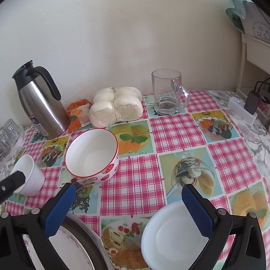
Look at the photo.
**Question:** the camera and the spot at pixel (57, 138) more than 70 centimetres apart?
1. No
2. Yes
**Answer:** 1.

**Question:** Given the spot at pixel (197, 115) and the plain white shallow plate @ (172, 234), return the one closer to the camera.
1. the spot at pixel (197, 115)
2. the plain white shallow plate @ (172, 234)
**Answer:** 2.

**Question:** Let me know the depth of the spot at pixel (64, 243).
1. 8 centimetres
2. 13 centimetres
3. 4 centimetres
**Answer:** 2.

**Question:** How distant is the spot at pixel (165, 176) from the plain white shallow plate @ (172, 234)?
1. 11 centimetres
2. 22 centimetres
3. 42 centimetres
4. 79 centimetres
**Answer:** 1.

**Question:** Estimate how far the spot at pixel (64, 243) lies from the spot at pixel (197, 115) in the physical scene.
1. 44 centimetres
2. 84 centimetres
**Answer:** 1.

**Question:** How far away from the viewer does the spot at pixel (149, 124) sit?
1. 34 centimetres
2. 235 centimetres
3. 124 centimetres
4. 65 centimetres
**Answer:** 1.

